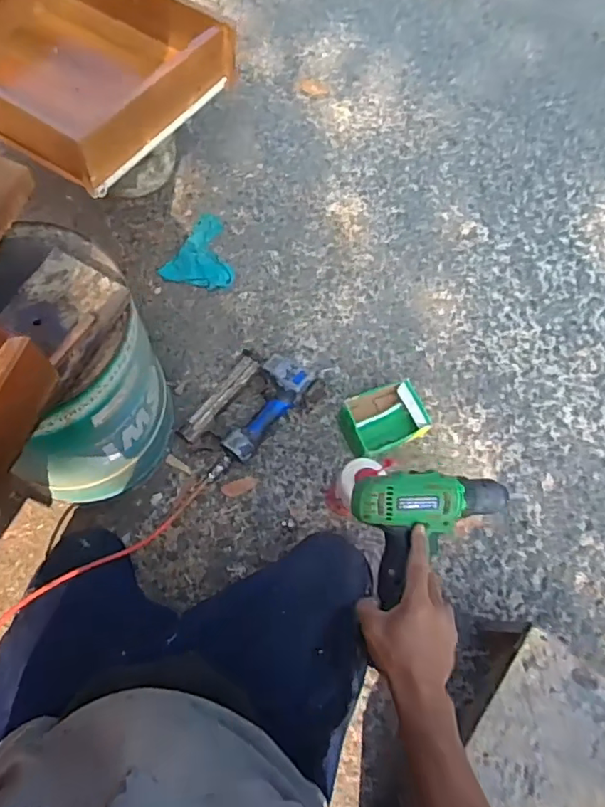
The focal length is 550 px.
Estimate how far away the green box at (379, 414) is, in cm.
96.6
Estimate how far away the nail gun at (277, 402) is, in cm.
95.8
